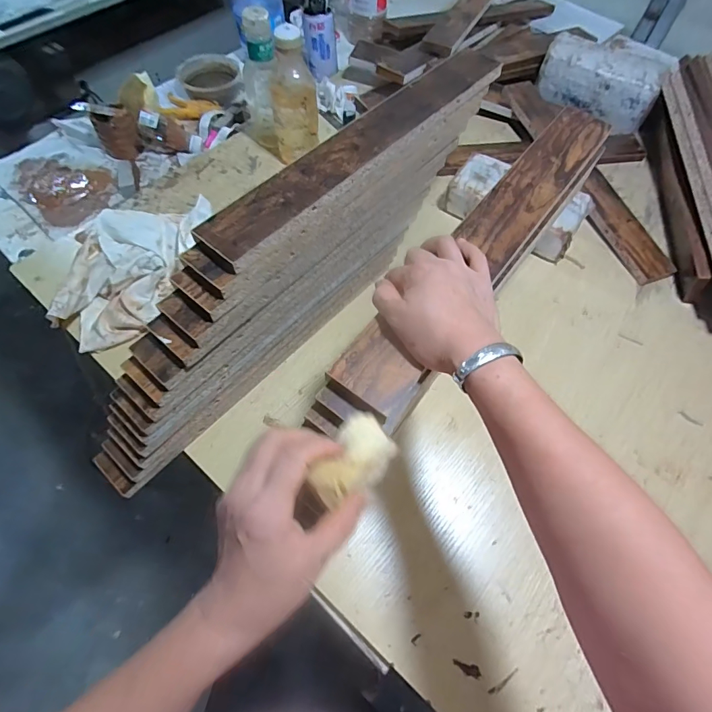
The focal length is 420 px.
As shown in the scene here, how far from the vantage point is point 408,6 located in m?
1.06

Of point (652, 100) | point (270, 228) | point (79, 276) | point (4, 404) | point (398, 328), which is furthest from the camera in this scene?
point (4, 404)

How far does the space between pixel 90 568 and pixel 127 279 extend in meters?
1.04

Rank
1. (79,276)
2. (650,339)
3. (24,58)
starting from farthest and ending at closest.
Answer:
(24,58), (650,339), (79,276)

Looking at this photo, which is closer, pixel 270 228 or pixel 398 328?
pixel 398 328

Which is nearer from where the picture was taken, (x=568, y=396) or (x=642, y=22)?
(x=568, y=396)

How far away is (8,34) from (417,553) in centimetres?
129.8

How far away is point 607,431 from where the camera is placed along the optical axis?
54.9cm

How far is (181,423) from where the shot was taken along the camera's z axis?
1.550 feet

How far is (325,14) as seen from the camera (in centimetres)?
82.4

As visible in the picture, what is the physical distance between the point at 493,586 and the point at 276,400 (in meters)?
0.33

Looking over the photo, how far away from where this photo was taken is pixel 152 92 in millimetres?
753

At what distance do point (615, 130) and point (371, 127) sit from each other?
63.0 cm

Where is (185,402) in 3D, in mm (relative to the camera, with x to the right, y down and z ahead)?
(-182, 49, 454)

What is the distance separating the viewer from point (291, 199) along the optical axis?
41.6 centimetres

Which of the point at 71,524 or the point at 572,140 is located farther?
the point at 71,524

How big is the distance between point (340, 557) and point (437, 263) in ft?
1.10

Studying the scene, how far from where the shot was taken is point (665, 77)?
0.76 meters

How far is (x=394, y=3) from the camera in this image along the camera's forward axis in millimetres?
1070

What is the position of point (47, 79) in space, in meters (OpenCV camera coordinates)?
(-0.927, -0.832, 1.272)

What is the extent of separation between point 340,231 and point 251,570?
356 millimetres

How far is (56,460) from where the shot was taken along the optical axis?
1.35m

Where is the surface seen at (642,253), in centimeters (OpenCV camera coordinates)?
(45.7, -16.4, 67.5)
